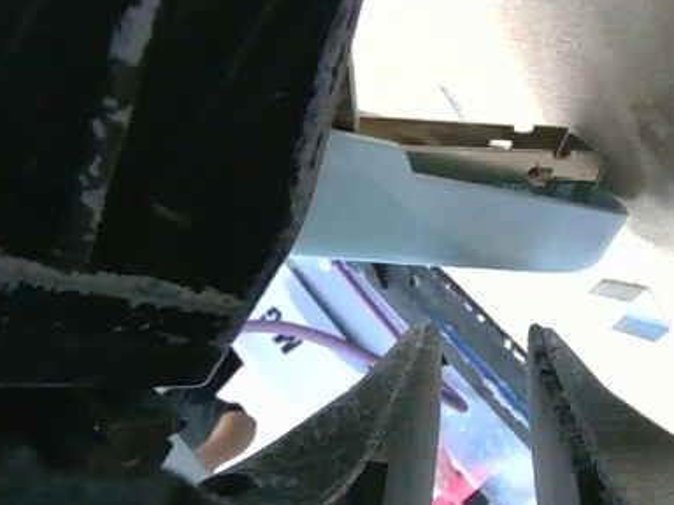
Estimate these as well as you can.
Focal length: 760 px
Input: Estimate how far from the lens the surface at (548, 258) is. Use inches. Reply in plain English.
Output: Along the camera's viewing axis, the surface at (548, 258) is 5.7 inches out.
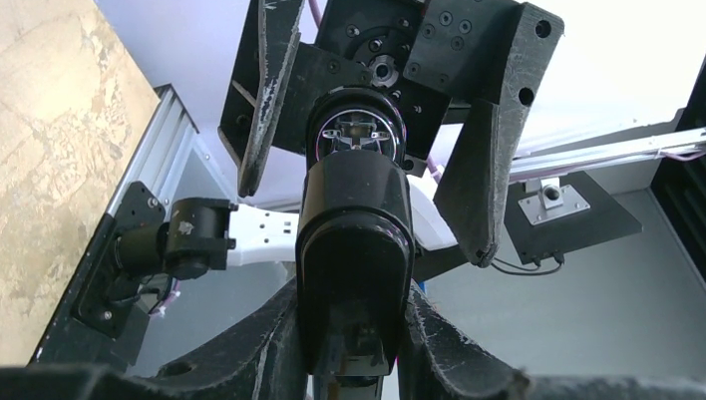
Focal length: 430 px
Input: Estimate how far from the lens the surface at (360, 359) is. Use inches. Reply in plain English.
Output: Along the camera's viewing axis, the surface at (360, 359) is 4.4 inches out.
